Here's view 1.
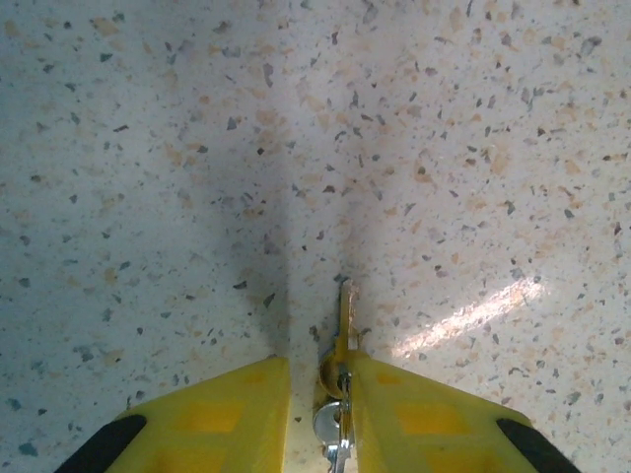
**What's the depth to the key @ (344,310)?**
Estimated at 9.5 cm.

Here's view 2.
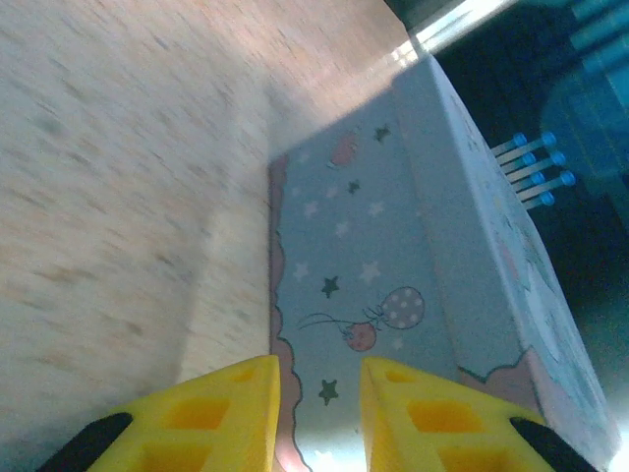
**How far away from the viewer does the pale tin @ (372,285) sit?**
That's 11.2 cm.

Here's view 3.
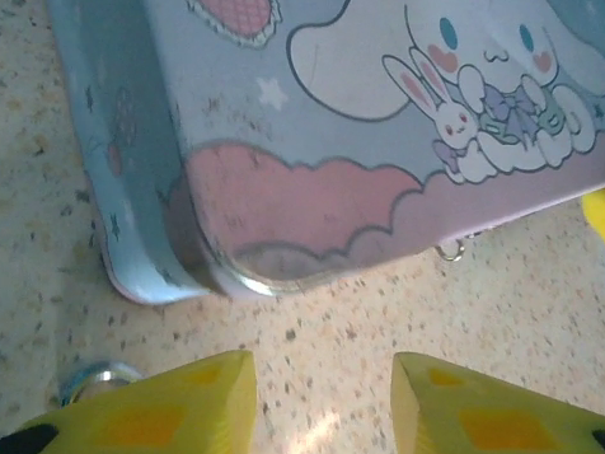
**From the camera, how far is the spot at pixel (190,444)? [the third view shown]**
About 6.3 cm.

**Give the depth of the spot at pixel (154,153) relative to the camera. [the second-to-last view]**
11.7 cm from the camera.

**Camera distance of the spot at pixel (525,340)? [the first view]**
Roughly 10.4 cm from the viewpoint.

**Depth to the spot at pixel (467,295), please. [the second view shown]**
Around 9.4 cm.

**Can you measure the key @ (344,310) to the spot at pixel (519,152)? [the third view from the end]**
5.9 cm

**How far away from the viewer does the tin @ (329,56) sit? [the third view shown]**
Around 9.0 cm.

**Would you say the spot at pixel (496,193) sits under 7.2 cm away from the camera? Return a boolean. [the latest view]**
false

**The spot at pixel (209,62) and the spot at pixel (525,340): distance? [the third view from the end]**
Straight line: 10.7 cm.

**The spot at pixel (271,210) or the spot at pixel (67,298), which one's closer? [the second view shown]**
It's the spot at pixel (67,298).

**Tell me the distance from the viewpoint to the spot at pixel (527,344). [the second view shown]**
8.5 cm from the camera.

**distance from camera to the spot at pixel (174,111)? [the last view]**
Approximately 7.2 cm.

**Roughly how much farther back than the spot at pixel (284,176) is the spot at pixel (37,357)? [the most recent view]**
The spot at pixel (37,357) is farther by 4.3 cm.

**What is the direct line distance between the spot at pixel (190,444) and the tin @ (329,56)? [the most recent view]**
Close to 6.7 cm.

